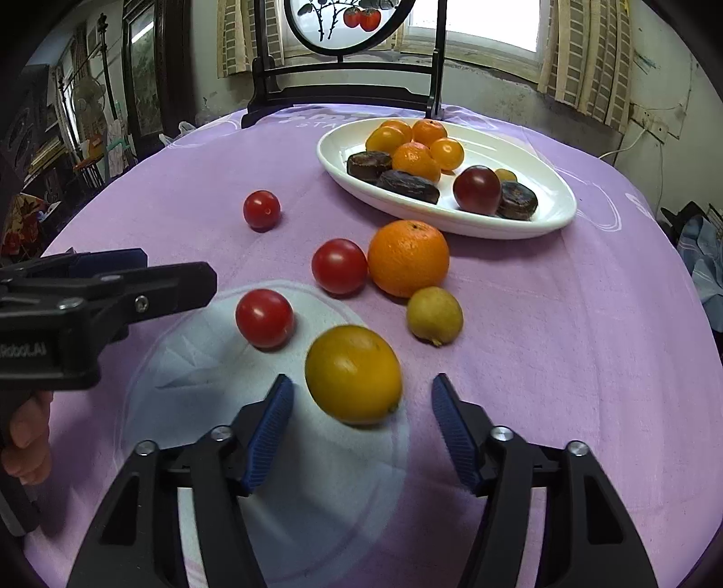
the spot at pixel (495, 231) depth from viewpoint = 158 millimeters
measured depth of the spot at pixel (126, 320) = 63 millimeters
nearest pick (the spot at pixel (345, 348), the spot at pixel (150, 265)) = the spot at pixel (345, 348)
distance from camera to the spot at pixel (573, 234) = 199 millimeters
front-most of the spot at pixel (200, 229), the spot at pixel (450, 289) = the spot at pixel (450, 289)
